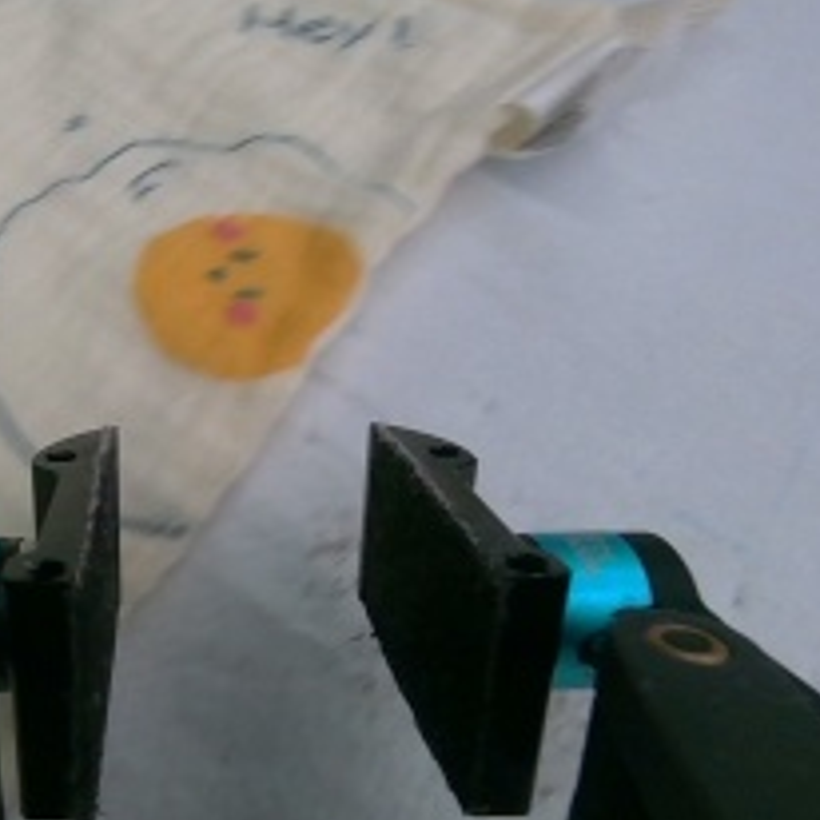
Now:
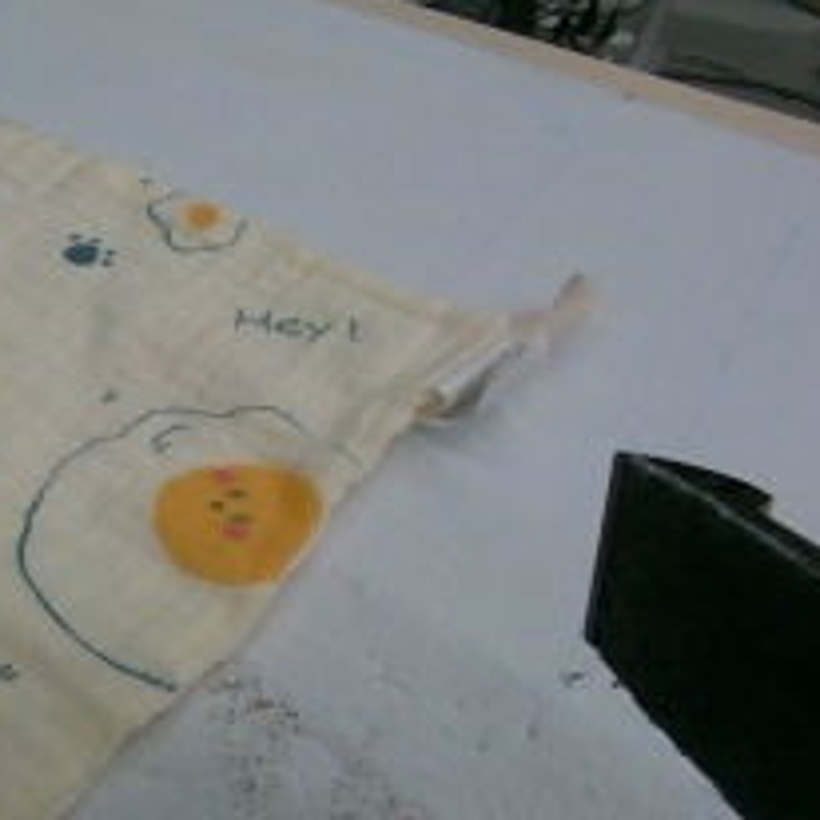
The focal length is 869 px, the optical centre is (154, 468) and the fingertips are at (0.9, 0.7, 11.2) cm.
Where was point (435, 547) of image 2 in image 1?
[517, 322]
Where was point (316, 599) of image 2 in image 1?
[357, 395]
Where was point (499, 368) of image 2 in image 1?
[605, 76]
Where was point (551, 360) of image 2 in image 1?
[678, 63]
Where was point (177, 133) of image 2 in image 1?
out of view
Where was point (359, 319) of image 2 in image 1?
[410, 18]
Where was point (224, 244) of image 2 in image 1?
out of view
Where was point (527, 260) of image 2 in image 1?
out of view
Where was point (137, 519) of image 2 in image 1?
[112, 291]
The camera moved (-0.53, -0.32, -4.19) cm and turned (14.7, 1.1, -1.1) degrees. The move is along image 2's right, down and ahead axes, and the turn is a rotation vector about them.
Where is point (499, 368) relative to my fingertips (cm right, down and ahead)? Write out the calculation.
In image 1: (605, 76)
Lens distortion: small
Corrected for the turn = (605, 76) rotated by (-14.7, -1.1, 1.1) degrees = (556, 331)
Disparity in x = 556 - 499 = 57 px
Pixels from centre = 556 - 154 = 402 px
Depth = (focal length * move right - pixels from centre * move ahead) / disparity = (869 * (-0.53) - 402 * (-4.19)) / 57 = (-460.57 - (-1684.38)) / 57 = 1223.81 / 57 = 21.5 cm
Right of the camera = (x - centre x) * depth / focal length = (499 - 154) * 21.5 / 869 = 8.5 cm
Down from the camera = (y - centre y) * depth / focal length = (368 - 468) * 21.5 / 869 = -2.5 cm
From the fingertips = (right, down, depth) - fingertips = (8.5, -2.5, 21.5) - (0.9, 0.7, 11.2) = (7.6, -3.2, 10.3) cm
Is that point where the fingertips would close? no
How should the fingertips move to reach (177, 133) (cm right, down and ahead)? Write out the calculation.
In image 1: out of view, so can't triangulate
Depth by eye ≈ 29.9 cm
Right of the camera = (x - centre x) * depth / focal length = (177 - 154) * 29.9 / 869 = 0.8 cm
Down from the camera = (y - centre y) * depth / focal length = (133 - 468) * 29.9 / 869 = -11.5 cm
From the fingertips = (right, down, depth) - fingertips = (0.8, -11.5, 29.9) - (0.9, 0.7, 11.2) = (-0.1, -12.2, 18.7) cm
Is that point where the fingertips would close? no
